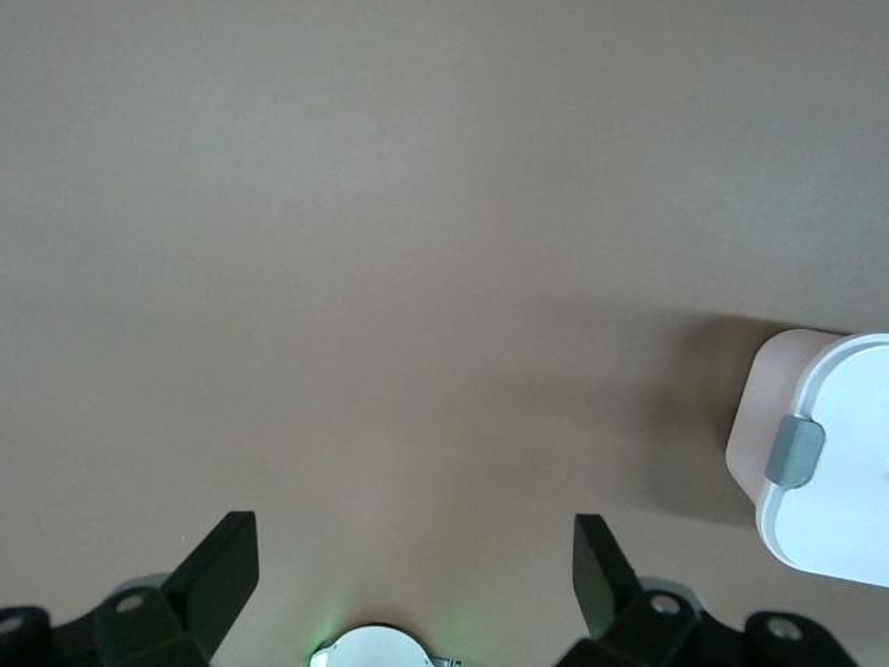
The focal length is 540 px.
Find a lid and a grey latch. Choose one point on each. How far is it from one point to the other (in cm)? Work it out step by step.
Lid: at (823, 507), depth ≈ 49.3 cm
Grey latch: at (798, 445), depth ≈ 47.5 cm
Gap in the image plane ≈ 7.1 cm
Depth gap = 49.3 - 47.5 = 1.8 cm
Distance = √(gap in the image plane² + depth gap²) = √(7.1² + 1.8²) = 7.3 cm
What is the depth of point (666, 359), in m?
0.630
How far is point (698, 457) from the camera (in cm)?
65.5
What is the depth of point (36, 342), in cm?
66.1
